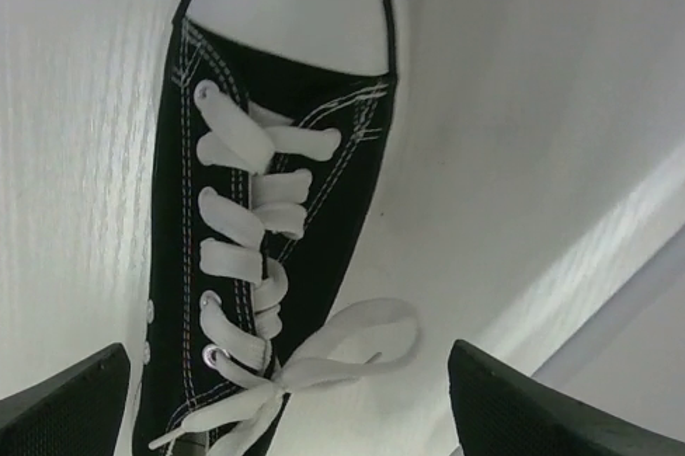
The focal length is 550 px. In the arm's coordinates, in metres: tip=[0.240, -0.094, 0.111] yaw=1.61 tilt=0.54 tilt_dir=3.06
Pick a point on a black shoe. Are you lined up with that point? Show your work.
Black shoe: pixel (280, 72)
Going straight down, the gripper lands at: (277, 306)
Error right in the picture ~ 0.004 m
Error up in the picture ~ 0.073 m
Picture right, in the arm's axes = (cos(yaw), sin(yaw)) = (cos(1.61), sin(1.61)) = (-0.039, 0.999)
Picture up, in the arm's axes = (-sin(yaw), cos(yaw)) = (-0.999, -0.039)
Move = error right * picture right + error up * picture up = 0.004 * (-0.039, 0.999) + 0.073 * (-0.999, -0.039) = (-0.073, 0.001) m
Goal = tip + move = (0.240, -0.094) + (-0.073, 0.001) = (0.167, -0.093) m
Distance to move = sqrt((-0.073)**2 + 0.001**2) = 0.073 m
Lined up (within 0.02 m)? 0.073 >= 0.02, so no
